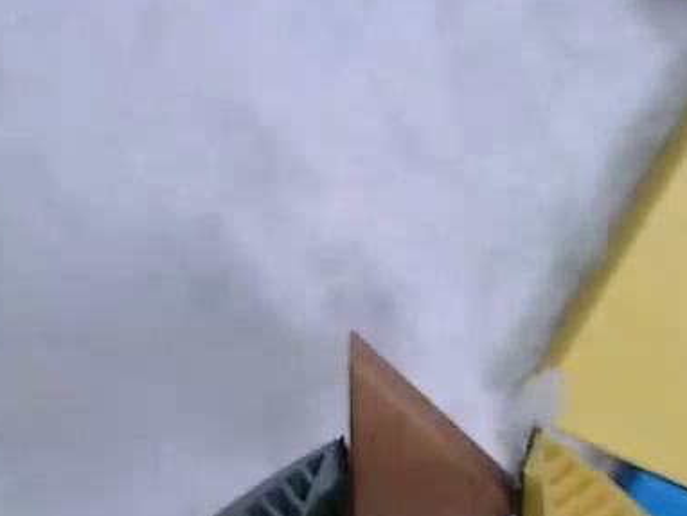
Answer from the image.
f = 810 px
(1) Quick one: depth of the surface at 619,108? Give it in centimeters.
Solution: ~13.7 centimeters
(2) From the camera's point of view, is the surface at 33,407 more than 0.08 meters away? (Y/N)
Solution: Y
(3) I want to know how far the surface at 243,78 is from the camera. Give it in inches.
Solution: ~5.6 inches
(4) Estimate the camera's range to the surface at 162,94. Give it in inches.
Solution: ~5.6 inches
